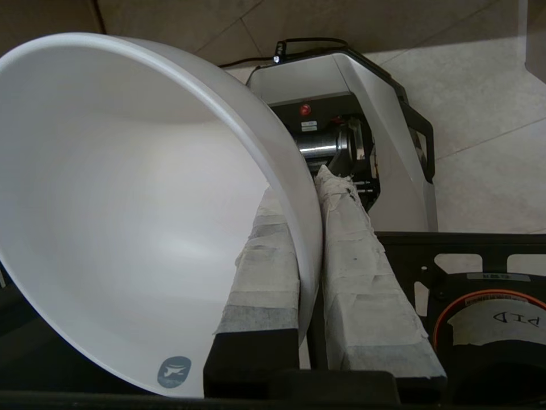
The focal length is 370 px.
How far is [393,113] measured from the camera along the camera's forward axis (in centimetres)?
90.0

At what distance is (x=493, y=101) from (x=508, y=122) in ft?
0.252

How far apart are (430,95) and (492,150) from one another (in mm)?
248

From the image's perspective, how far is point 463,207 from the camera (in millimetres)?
1188

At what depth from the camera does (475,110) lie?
3.421ft

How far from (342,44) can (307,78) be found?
23.7 cm

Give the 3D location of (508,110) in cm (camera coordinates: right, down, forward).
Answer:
(65.9, -26.5, 101.3)

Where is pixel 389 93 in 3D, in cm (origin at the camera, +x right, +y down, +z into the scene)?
(28.2, -27.0, 88.4)

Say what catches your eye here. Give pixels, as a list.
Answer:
- dish (127, 200)

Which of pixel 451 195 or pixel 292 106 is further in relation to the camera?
pixel 451 195

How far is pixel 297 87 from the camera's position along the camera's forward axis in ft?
3.124

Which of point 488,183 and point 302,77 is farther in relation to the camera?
point 488,183

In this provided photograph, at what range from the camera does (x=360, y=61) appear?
0.864 meters

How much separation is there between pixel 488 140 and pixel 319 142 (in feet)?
1.640

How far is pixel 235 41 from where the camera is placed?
3.901 feet

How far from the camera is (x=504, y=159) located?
3.535 ft

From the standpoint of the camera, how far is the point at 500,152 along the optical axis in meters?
1.071

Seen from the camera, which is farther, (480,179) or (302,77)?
(480,179)
